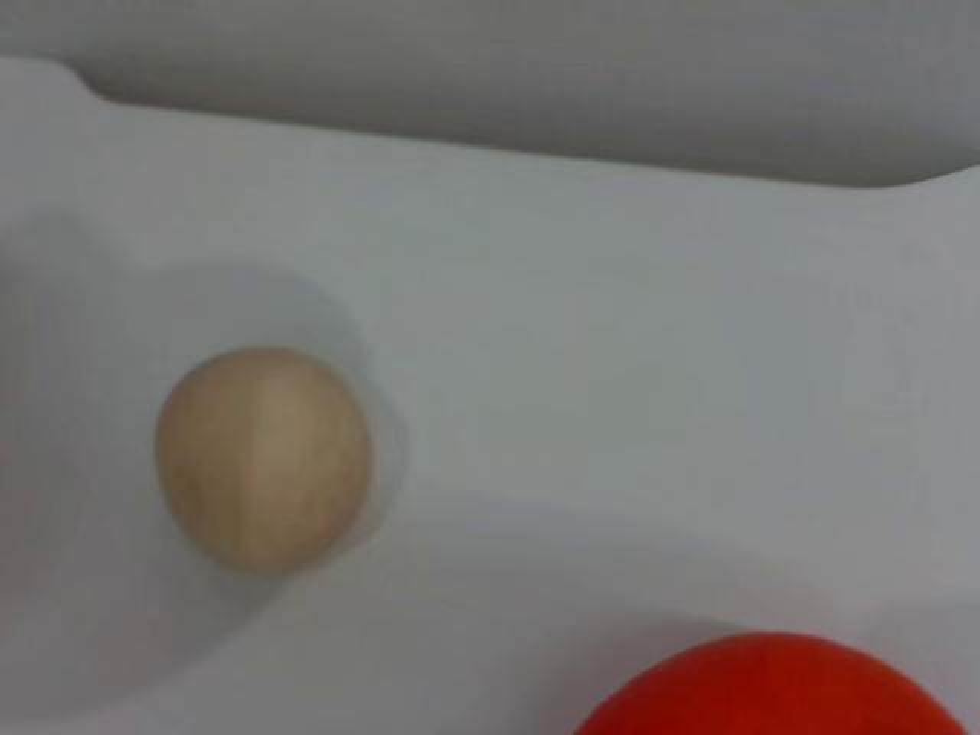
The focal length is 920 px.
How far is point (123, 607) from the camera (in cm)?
25.9
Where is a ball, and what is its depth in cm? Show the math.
Location: (264, 457)
Edges: (265, 348), (265, 574)
Apparent span = 574 - 348 = 226 px
Physical span: about 5.8 cm
Depth = focal length * physical span / apparent span = 920 * 5.8 / 226 = 23.6 cm
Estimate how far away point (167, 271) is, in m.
0.339
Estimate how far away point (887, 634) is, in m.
0.226
